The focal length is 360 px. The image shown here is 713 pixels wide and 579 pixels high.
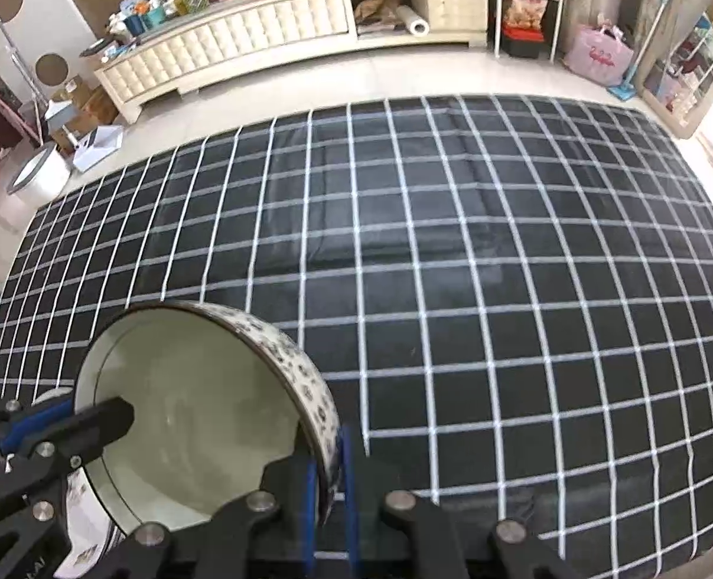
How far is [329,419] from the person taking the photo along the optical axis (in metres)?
0.10

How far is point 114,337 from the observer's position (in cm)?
11.7

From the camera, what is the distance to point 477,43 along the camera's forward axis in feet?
4.10

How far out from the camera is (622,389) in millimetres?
229

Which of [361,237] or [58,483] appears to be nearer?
[58,483]

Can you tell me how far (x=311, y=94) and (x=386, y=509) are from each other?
4.418 ft

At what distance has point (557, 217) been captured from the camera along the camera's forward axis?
312mm

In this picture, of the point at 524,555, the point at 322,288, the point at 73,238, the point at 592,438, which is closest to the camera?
the point at 524,555

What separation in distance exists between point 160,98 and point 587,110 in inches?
68.97

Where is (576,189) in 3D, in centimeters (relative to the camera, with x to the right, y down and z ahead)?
(23.6, -11.4, 32.7)

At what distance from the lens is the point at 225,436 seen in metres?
0.14

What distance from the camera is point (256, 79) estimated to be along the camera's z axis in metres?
1.29

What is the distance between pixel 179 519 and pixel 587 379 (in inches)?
11.38

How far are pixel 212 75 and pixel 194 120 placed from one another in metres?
0.24

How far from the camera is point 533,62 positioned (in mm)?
1203

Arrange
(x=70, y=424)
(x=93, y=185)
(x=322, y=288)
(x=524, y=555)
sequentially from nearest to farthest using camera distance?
(x=524, y=555) → (x=70, y=424) → (x=322, y=288) → (x=93, y=185)

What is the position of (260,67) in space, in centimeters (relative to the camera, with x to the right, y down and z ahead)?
(-37.2, -94.9, 127.6)

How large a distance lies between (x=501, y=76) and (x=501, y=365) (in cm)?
134.3

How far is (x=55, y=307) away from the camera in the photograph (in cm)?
34.2

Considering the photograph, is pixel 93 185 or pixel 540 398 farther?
pixel 93 185

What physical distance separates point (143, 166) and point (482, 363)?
501mm

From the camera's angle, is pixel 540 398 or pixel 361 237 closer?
pixel 540 398

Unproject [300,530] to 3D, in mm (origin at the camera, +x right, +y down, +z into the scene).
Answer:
(-12, 52, 66)
